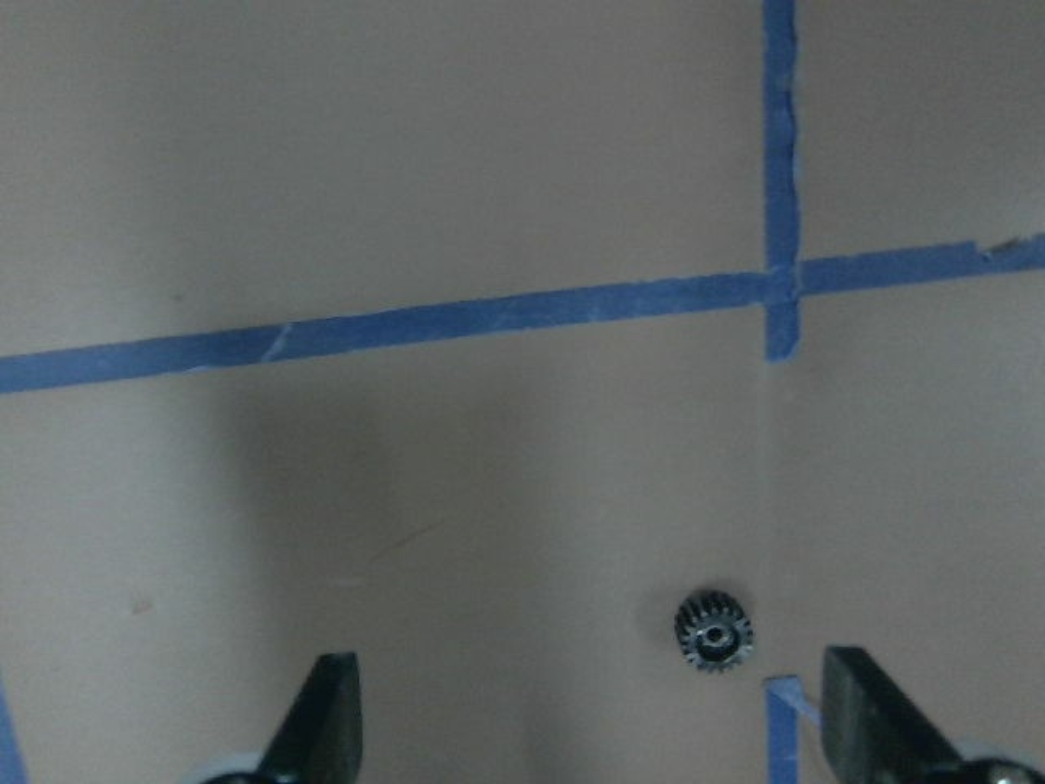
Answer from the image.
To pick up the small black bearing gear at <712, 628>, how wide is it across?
Approx. 2.2 cm.
